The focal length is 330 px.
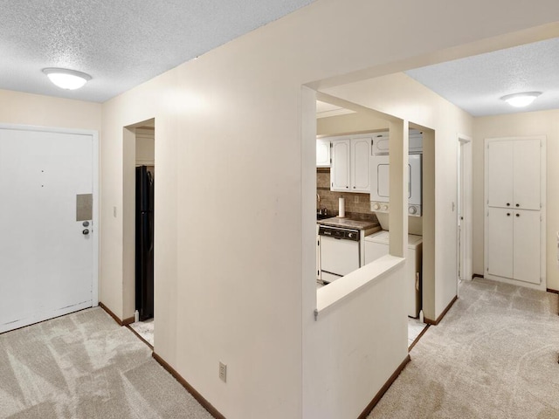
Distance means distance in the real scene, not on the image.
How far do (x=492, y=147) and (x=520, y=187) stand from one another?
2.15ft

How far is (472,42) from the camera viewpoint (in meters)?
1.18

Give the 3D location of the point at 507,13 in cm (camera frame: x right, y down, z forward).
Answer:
(77, -66, 110)

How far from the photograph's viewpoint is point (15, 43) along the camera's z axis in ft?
6.62

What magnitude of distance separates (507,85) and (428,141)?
0.81m

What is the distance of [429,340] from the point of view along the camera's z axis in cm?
312

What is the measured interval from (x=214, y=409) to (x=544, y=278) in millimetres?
4491

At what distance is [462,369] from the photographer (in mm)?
2645

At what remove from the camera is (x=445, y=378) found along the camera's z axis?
2527 mm

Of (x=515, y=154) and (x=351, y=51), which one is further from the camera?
(x=515, y=154)

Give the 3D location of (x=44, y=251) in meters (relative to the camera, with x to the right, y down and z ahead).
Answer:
(-2.49, 0.45, 3.44)

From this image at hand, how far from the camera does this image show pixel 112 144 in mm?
3490

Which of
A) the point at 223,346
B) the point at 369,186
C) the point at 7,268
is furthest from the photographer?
the point at 369,186

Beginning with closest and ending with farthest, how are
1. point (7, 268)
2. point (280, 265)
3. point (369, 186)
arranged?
point (280, 265)
point (7, 268)
point (369, 186)

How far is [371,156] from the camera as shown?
4.13 metres

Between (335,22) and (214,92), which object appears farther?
(214,92)

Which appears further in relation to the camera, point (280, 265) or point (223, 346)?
point (223, 346)

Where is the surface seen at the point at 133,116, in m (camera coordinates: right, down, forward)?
(-1.37, -0.87, 3.04)

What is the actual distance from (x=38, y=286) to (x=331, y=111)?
3.74m

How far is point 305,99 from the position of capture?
5.31 feet

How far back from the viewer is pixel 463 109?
4.10 metres

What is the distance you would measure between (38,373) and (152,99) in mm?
2366

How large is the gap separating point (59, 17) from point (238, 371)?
219 centimetres
